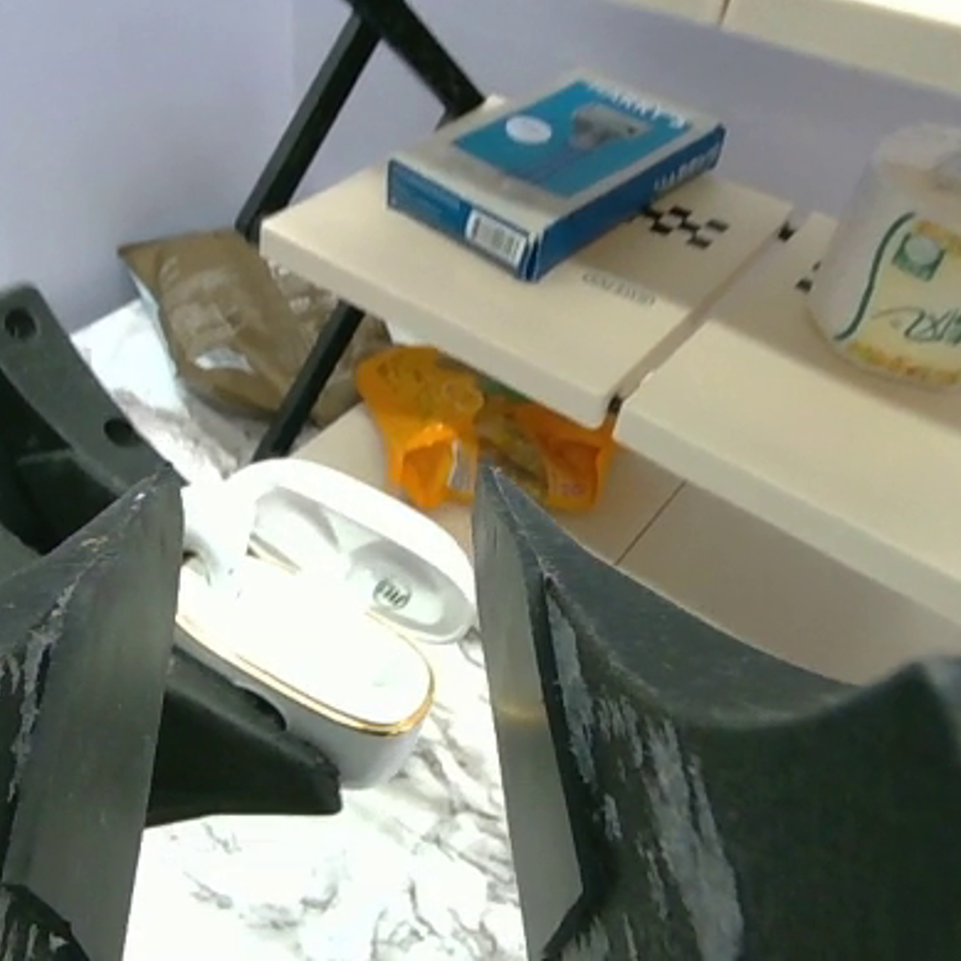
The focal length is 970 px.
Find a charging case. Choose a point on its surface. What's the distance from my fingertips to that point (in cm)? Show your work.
Where the fingertips would meet: pixel (325, 501), depth ≈ 14.9 cm
Charging case: pixel (305, 589), depth ≈ 18.2 cm
Ahead = object depth - fingertip depth = 18.2 - 14.9 = 3.3 cm
Right of the fingertips ≈ -0.5 cm
Down from the fingertips ≈ 2.1 cm
Total distance = √(ahead² + right² + down²) = √(3.3² + (-0.5)² + 2.1²) = 3.9 cm
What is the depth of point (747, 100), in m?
0.689
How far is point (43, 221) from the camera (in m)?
0.833
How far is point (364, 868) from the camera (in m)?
0.517
